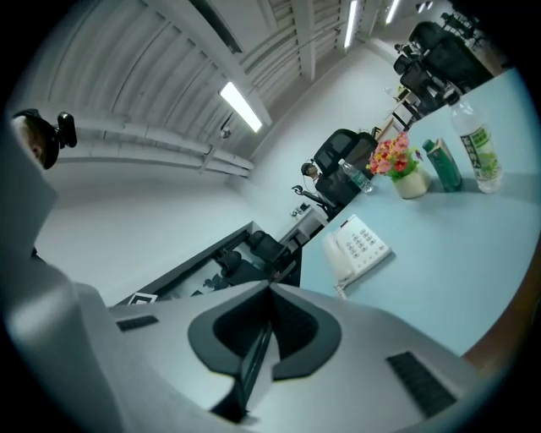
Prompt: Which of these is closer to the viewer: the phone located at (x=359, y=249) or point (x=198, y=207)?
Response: phone located at (x=359, y=249)

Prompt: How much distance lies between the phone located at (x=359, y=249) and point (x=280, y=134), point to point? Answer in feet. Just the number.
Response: 10.9

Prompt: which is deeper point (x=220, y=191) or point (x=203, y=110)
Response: point (x=220, y=191)

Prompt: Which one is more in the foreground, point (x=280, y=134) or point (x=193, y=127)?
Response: point (x=193, y=127)

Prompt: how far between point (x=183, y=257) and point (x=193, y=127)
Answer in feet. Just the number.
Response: 6.7

